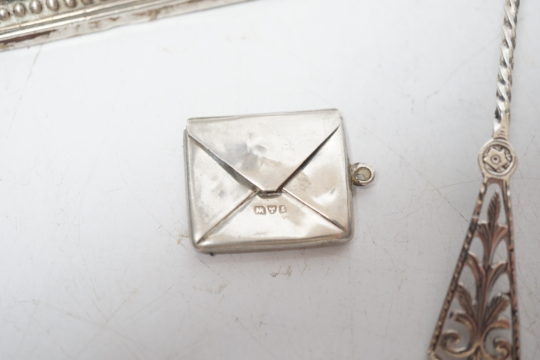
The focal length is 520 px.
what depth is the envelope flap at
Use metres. 0.090 metres
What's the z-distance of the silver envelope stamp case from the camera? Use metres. 0.088 metres
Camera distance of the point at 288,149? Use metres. 0.090 metres
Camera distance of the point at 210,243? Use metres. 0.086 metres
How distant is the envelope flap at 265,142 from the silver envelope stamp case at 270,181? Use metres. 0.007 metres
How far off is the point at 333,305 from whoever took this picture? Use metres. 0.090 metres
